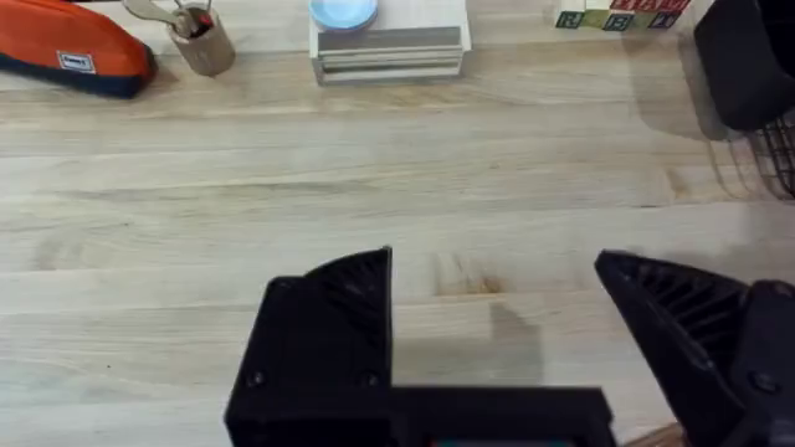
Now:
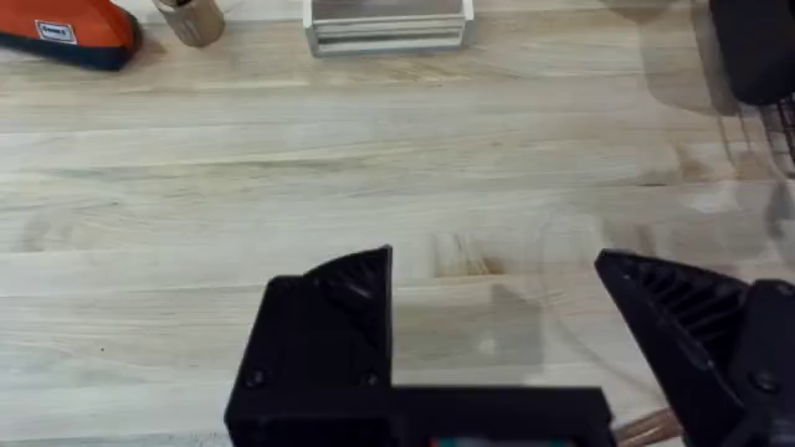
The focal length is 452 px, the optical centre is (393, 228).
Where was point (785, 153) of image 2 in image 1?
[773, 176]
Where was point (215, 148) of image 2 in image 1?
[224, 171]
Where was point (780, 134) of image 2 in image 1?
[767, 158]
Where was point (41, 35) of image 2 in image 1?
[62, 65]
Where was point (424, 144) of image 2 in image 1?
[424, 167]
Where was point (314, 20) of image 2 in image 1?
[320, 51]
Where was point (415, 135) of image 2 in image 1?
[416, 159]
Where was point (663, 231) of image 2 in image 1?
[657, 251]
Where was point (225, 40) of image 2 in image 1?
[235, 69]
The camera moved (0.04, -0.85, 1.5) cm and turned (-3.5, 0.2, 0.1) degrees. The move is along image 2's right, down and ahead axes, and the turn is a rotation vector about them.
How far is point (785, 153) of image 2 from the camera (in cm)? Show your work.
Same point in image 1: (773, 176)
Lens distortion: small
Corrected for the turn = (773, 176) rotated by (3.5, -0.2, -0.1) degrees = (774, 147)
Shift in x = 774 - 785 = -11 px
Pixels from centre = 774 - 393 = 381 px
Depth = (focal length * move right - pixels from centre * move ahead) / shift = (452 * 0.04 - 381 * 1.5) / (-11) = (18.08 - 571.5) / (-11) = -553.42 / (-11) = 50.3 cm
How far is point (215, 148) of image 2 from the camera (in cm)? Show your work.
Same point in image 1: (224, 171)
Lens distortion: small
Corrected for the turn = (224, 171) rotated by (3.5, -0.2, -0.1) degrees = (220, 143)
Shift in x = 220 - 215 = 5 px, too small to triangulate
Depth ~ 51.0 cm
